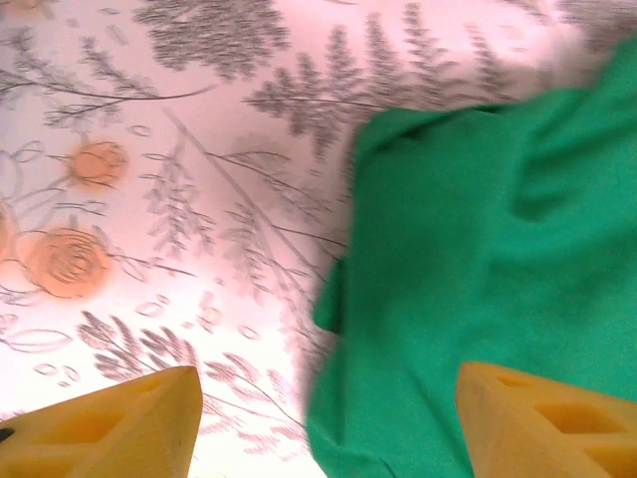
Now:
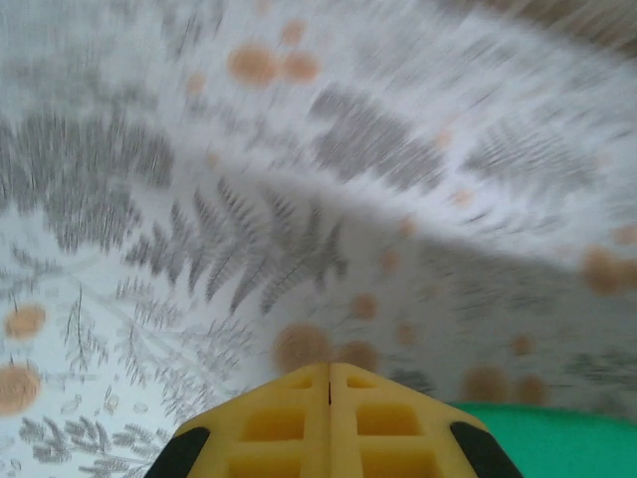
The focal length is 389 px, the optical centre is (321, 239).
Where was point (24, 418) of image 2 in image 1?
[85, 312]
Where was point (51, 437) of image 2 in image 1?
[120, 347]
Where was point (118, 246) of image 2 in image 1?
[244, 78]
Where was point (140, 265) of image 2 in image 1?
[273, 118]
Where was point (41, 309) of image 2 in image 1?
[120, 154]
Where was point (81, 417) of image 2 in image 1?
[164, 328]
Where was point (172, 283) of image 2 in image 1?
[316, 156]
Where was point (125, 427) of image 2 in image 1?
[224, 356]
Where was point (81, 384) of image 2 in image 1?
[168, 280]
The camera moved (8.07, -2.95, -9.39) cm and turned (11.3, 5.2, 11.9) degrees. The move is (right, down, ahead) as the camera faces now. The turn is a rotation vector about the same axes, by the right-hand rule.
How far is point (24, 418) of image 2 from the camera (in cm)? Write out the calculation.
Same point in image 1: (85, 312)
Lens distortion: small
Corrected for the turn = (85, 312) rotated by (-11.3, -5.2, -11.9) degrees = (45, 462)
Parallax in y = 462 − 418 = 44 px
Pixels from centre = 462 − 239 = 223 px
Depth = (focal length × move down − pixels from centre × move ahead) / parallax = (389 × (-2.95) − 223 × (-9.39)) / 44 = (-1147.55 − (-2093.97)) / 44 = 946.42 / 44 = 21.5 cm
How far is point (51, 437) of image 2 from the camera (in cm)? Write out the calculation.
Same point in image 1: (120, 347)
Lens distortion: small
Corrected for the turn = (120, 347) rotated by (-11.3, -5.2, -11.9) degrees = (91, 495)
Parallax in y = 495 − 437 = 58 px
Pixels from centre = 495 − 239 = 256 px
Depth = (focal length × move down − pixels from centre × move ahead) / parallax = (389 × (-2.95) − 256 × (-9.39)) / 58 = (-1147.55 − (-2403.84)) / 58 = 1256.29 / 58 = 21.7 cm
